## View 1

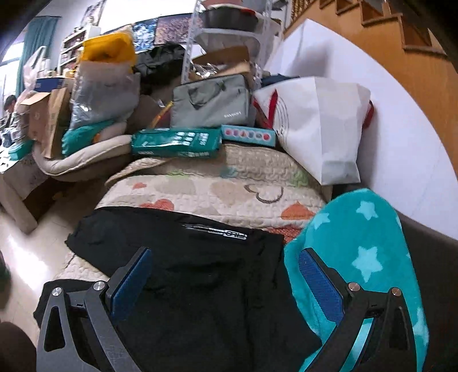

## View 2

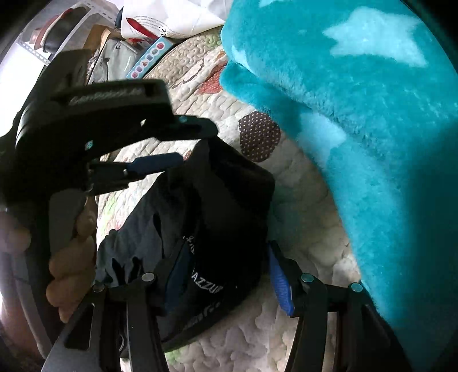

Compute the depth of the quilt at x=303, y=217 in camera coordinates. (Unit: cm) 12.5 centimetres
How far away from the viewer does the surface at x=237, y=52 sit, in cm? 14.6 centimetres
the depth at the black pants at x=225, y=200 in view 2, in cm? 11.9 centimetres
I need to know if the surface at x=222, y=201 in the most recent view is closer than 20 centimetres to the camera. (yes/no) Yes
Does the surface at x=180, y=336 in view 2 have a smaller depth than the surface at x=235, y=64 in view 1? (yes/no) Yes
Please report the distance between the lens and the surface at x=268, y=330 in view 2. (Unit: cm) 10.1 centimetres
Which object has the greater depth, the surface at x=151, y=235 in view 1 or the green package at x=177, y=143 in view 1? The green package at x=177, y=143 in view 1
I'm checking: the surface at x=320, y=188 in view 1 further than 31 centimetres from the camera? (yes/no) Yes
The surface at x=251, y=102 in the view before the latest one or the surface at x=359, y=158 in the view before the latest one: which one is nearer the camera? The surface at x=359, y=158 in the view before the latest one
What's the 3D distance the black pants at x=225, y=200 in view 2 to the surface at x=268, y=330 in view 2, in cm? 10.5 centimetres
